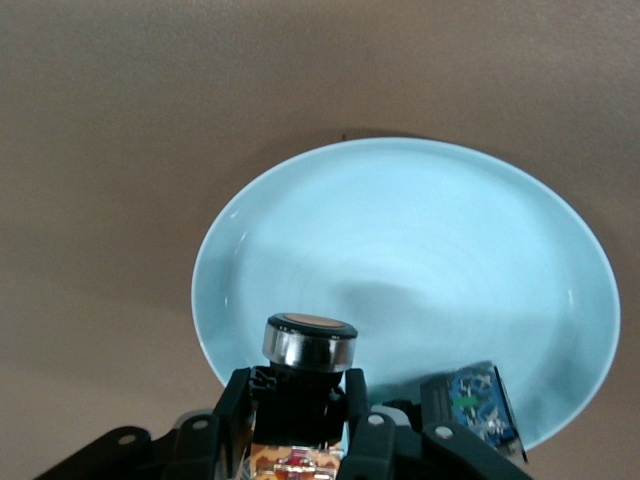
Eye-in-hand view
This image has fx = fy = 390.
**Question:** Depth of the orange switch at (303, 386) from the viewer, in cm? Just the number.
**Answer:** 13.6

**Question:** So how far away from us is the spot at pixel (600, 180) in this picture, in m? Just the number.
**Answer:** 0.141

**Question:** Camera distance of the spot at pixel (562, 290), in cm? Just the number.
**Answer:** 16.0

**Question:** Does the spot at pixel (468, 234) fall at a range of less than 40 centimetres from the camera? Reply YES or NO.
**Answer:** YES.

